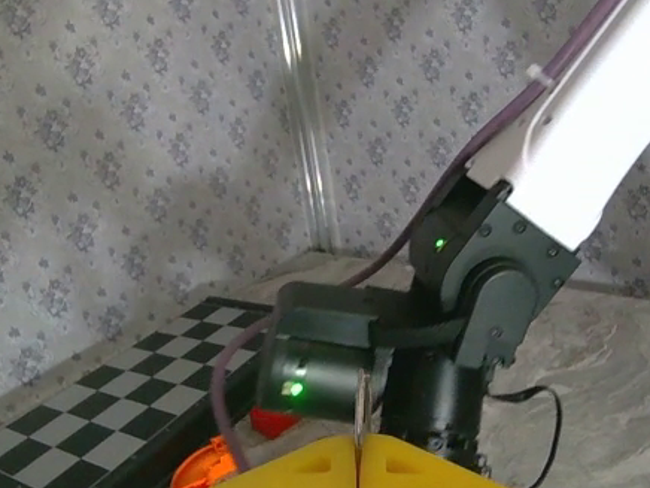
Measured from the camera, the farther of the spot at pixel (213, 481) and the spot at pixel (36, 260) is the spot at pixel (36, 260).
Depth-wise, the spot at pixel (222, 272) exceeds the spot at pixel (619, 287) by 5.5 inches.
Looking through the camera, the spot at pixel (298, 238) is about 42.0 inches away.
